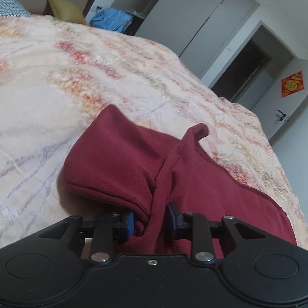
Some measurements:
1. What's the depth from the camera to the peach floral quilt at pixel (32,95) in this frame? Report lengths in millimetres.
186 mm.
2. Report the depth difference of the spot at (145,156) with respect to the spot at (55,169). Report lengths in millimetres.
34 mm.
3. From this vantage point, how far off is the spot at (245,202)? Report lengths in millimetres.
288 mm.
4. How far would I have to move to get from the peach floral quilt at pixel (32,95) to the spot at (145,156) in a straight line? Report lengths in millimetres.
172 mm.
